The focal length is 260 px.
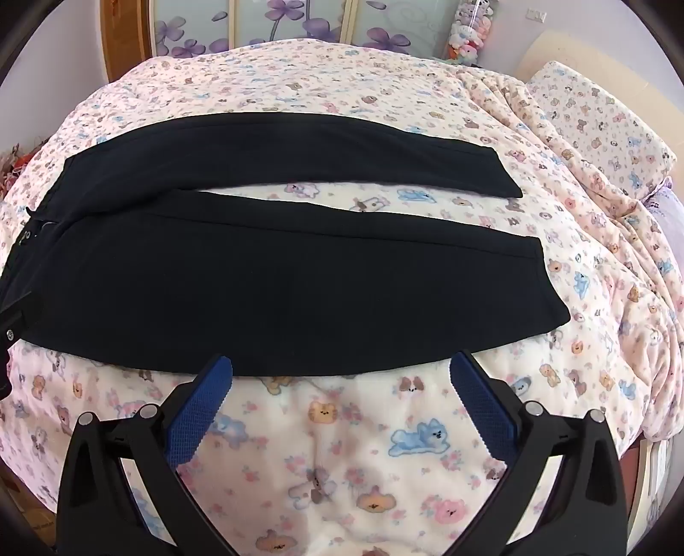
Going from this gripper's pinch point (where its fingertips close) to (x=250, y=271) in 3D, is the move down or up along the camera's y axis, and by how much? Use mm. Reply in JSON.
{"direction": "up", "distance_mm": 43}

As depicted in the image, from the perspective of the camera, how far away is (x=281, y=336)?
21.4 cm

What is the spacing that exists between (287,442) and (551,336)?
31.6 centimetres

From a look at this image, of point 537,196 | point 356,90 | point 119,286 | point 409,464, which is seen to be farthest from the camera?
point 356,90

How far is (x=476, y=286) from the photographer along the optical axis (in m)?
0.263

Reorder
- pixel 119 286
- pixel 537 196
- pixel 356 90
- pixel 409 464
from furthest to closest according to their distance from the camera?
pixel 356 90
pixel 537 196
pixel 119 286
pixel 409 464

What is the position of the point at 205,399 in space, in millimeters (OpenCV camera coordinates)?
(-49, 44, 78)

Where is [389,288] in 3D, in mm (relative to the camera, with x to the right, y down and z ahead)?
(46, 10, 250)

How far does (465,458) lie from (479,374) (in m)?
0.152

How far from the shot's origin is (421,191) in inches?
13.31

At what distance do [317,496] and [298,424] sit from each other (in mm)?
63

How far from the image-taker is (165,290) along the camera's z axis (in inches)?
8.50

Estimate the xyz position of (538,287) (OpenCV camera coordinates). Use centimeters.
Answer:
(25.6, 1.3, 27.2)

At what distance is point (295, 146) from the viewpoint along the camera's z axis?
0.353 metres

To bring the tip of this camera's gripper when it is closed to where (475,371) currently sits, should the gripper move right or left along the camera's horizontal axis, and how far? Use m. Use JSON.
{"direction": "right", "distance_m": 0.051}

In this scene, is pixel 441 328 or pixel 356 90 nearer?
pixel 441 328

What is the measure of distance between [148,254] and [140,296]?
5.0 centimetres

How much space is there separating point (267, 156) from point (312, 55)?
73.1cm

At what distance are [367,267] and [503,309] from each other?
6.38 inches

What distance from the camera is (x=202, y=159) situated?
1.029ft

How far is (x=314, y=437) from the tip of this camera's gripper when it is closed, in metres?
0.099

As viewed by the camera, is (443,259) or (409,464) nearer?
(409,464)

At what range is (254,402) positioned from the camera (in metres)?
0.184

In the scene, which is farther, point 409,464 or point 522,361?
point 522,361

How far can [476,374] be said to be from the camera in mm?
86

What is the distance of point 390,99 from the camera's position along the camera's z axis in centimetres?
50.8

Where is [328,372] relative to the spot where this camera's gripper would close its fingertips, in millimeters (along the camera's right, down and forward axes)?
(-12, 40, 74)
